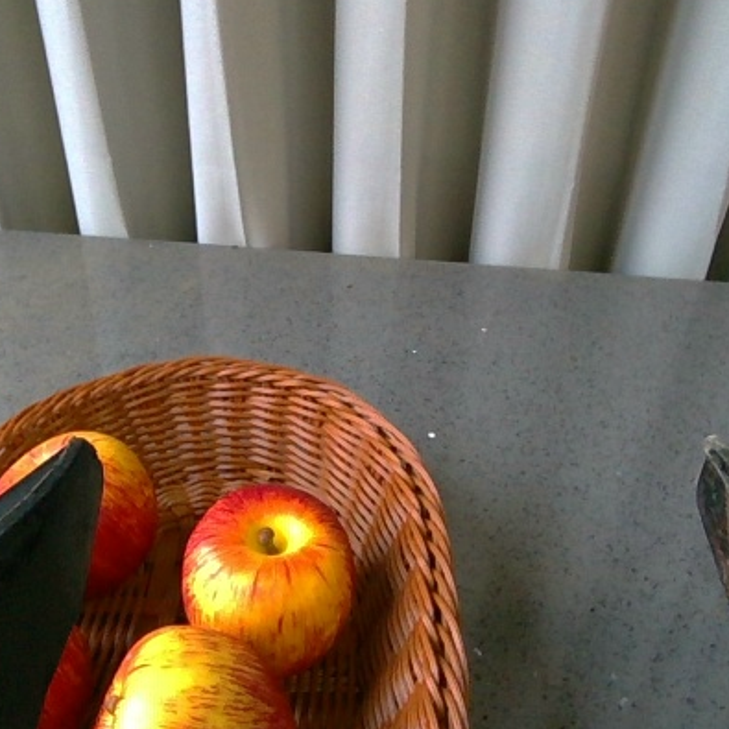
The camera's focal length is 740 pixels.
Fingertips to the apple basket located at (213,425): how far in centimeters? A rough figure will do. Answer in a sentence.
=> The apple basket is located 33 centimetres from the end effector's fingertips.
what in-plane offset gets the end effector aligned with the red-and-yellow apple located at (189,683) in the wrist cam view
Answer in centimeters. A rough figure will do. Answer in a sentence.
=> Pointing the fingers straight at the red-and-yellow apple located at (189,683) calls for a shift of 5 centimetres to the left and 14 centimetres down.
how much further forward from fingertips to the red-and-yellow apple located at (189,683)
Answer in centimeters. A rough figure will do. Answer in a sentence.
=> The fingertips would come level with the red-and-yellow apple located at (189,683) after a forward move of 6 centimetres.
